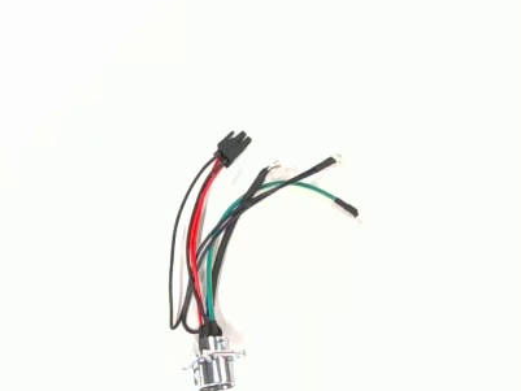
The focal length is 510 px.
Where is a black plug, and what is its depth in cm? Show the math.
Position in the image: (228, 150)
Edge pixels: (220, 158), (244, 133)
Size in the image = √((244 - 220)² + (158 - 133)²) = 35 px
Actual size ≈ 2.5 cm
Distance = focal length · actual size / size in the image = 510 · 2.5 / 35 = 36.4 cm
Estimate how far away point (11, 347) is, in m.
0.325
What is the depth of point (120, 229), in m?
0.343
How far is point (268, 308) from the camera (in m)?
0.343
